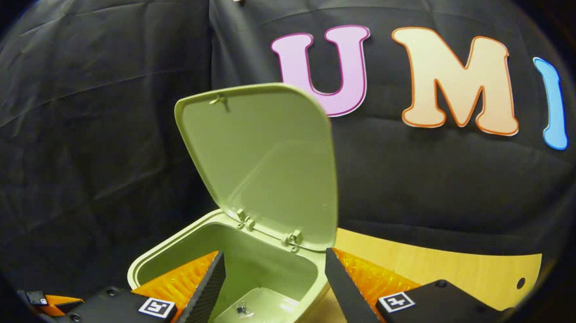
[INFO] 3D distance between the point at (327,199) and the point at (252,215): 121 mm
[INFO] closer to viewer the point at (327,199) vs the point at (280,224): The point at (327,199)
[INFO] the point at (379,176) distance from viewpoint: 615 mm
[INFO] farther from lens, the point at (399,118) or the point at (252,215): The point at (399,118)
